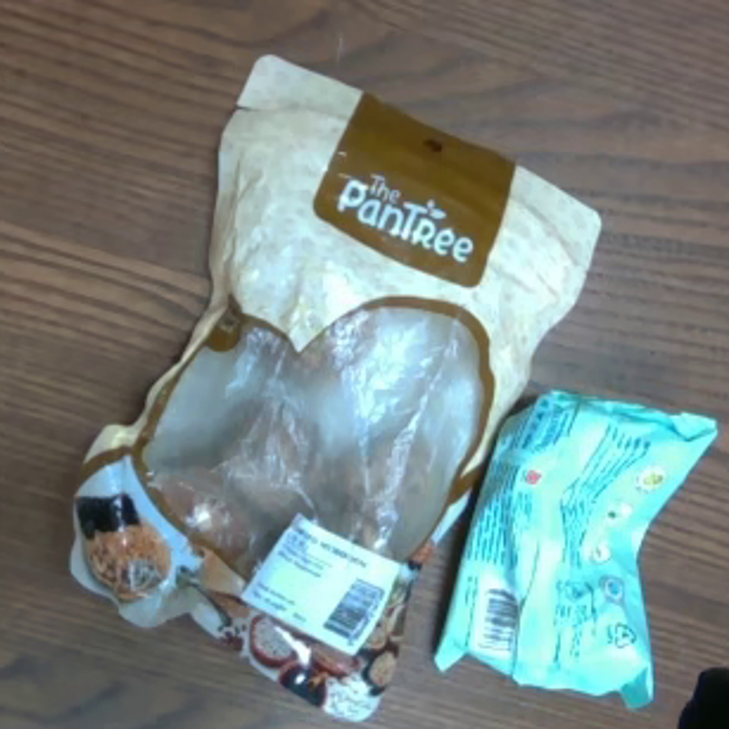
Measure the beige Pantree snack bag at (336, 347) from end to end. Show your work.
True size ≈ 21.2 cm
Endpoints: (206, 627), (439, 130)
Size in pixels = sqrt((439 - 206)^2 + (627 - 130)^2) = 549 px
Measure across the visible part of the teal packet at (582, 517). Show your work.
True size ≈ 11.1 cm
Endpoints: (541, 685), (611, 402)
Size in pixels = sqrt((611 - 541)^2 + (685 - 402)^2) = 292 px
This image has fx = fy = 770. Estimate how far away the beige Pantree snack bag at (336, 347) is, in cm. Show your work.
Depth = focal length * true size / size in pixels = 770 * 21.2 / 549 = 29.7 cm
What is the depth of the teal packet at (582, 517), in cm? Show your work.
Depth = focal length * true size / size in pixels = 770 * 11.1 / 292 = 29.3 cm
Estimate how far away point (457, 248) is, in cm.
28.9
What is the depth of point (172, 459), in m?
0.28
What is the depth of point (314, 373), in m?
0.28
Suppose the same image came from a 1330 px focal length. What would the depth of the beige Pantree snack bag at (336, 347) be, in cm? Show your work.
Depth = focal length * true size / size in pixels = 1330 * 21.2 / 549 = 51.4 cm
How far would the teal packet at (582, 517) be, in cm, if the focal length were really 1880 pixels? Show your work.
Depth = focal length * true size / size in pixels = 1880 * 11.1 / 292 = 71.5 cm
